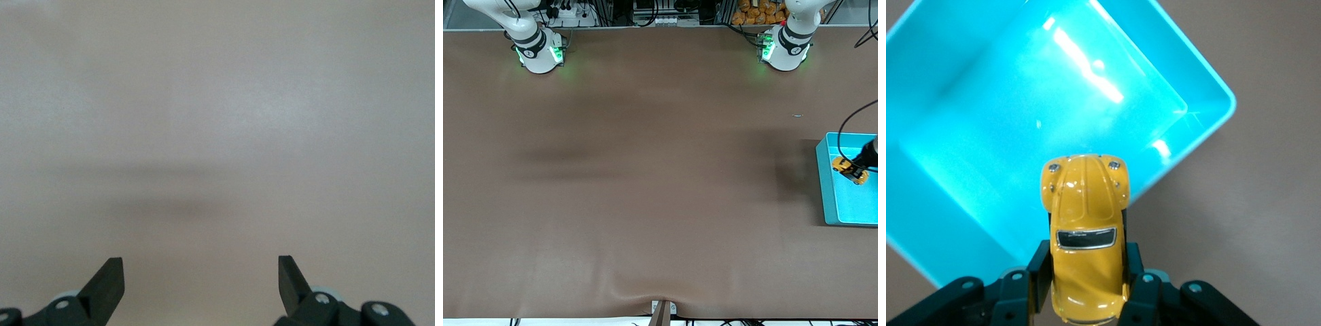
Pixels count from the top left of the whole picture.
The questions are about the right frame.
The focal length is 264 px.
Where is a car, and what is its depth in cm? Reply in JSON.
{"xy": [1085, 235], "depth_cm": 13.1}
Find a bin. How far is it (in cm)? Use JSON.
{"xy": [967, 122], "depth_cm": 32.9}
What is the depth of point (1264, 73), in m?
0.308
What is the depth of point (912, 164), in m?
0.331
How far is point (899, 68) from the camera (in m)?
0.239
